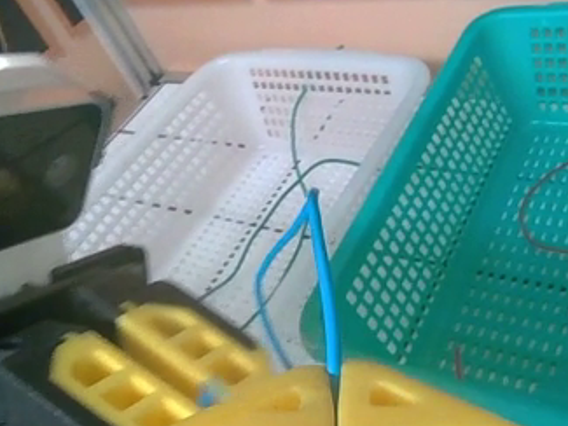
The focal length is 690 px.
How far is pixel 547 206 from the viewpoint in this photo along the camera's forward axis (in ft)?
1.758

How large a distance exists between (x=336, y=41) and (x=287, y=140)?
0.140 m

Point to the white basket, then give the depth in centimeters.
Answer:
[200,168], 70.4 centimeters

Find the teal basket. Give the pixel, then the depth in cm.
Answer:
(497, 124), 58.1 cm

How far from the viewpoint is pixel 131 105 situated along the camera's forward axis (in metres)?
1.006

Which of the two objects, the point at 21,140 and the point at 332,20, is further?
the point at 332,20

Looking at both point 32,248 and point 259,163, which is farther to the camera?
point 259,163

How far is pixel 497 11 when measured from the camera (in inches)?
22.12

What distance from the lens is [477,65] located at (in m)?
0.556

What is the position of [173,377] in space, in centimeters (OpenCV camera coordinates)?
(-2.8, 4.2, 18.4)

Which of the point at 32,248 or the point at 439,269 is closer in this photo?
the point at 32,248

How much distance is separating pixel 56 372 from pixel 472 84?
0.458 m

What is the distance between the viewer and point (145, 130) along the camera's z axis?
65.4 centimetres

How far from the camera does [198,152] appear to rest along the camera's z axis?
2.295 feet

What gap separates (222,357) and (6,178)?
72 millimetres

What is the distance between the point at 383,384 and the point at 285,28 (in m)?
0.745

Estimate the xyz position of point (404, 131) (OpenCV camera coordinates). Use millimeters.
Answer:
(89, -60, 504)

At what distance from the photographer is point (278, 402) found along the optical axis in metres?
0.083

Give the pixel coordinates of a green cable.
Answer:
(292, 133)

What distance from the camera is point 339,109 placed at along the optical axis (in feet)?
2.117
